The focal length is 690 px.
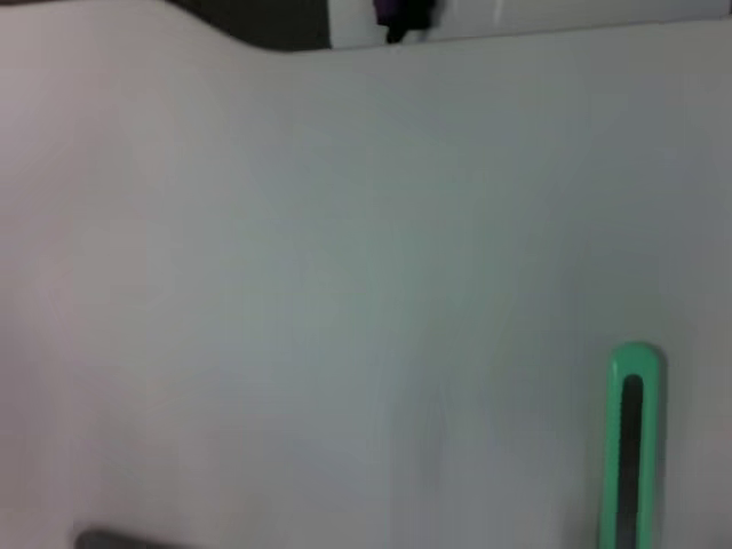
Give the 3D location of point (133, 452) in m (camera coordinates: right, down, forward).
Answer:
(-0.084, 0.066, 0.264)

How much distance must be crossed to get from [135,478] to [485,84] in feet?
0.63

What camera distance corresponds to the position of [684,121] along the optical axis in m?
0.22

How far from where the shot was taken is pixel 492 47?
230mm

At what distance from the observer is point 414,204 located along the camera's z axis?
239mm

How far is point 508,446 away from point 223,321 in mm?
110

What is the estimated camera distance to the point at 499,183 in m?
0.23

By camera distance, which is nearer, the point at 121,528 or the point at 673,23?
the point at 673,23

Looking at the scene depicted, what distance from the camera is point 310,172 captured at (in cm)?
24.3

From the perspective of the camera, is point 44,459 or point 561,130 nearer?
point 561,130

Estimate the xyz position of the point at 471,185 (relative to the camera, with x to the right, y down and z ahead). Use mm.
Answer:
(38, -31, 235)

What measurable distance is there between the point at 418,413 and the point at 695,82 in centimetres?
14.1

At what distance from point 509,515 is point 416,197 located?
115mm

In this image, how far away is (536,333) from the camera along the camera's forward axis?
23.6 cm

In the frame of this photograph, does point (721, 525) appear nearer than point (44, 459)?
Yes

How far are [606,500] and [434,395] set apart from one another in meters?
0.07

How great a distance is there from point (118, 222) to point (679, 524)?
8.71 inches

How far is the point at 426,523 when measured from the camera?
24.9 centimetres

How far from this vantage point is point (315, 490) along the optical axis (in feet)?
0.83

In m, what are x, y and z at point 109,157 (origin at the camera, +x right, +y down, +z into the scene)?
(-0.090, -0.044, 0.255)

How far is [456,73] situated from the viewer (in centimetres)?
23.2
